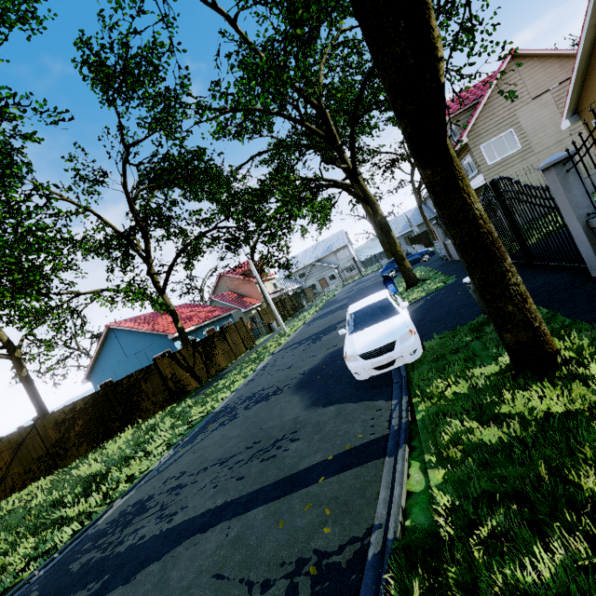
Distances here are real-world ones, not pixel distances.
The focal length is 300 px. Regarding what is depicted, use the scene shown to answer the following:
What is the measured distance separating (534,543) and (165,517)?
18.0 ft

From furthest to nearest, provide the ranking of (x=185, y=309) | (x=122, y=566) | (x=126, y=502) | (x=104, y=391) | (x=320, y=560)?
1. (x=185, y=309)
2. (x=104, y=391)
3. (x=126, y=502)
4. (x=122, y=566)
5. (x=320, y=560)

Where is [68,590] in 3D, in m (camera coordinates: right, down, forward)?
(-3.50, 4.46, 4.54)

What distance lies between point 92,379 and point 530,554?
105 ft

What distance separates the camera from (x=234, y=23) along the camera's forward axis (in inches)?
403

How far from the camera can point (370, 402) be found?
225 inches

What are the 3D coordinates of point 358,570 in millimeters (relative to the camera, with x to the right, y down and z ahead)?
(551, 2499, 2734)

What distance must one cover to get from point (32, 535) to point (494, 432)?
10364mm

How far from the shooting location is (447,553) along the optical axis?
2.28 meters

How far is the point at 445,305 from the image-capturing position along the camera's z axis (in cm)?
918

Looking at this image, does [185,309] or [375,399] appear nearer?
[375,399]

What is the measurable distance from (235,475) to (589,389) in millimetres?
5329

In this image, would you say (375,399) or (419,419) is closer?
(419,419)

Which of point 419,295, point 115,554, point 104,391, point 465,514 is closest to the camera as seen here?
point 465,514

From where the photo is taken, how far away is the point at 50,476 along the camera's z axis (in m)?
13.0

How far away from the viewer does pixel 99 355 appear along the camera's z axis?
85.2ft

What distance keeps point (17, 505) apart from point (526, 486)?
15.1 meters

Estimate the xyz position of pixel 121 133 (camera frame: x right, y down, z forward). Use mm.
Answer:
(-7846, -7308, 13250)

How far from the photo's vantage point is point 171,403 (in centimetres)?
1622

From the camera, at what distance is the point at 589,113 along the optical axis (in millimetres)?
9789

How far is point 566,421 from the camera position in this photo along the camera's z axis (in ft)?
10.1

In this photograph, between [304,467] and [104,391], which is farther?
[104,391]

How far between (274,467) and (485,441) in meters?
3.31
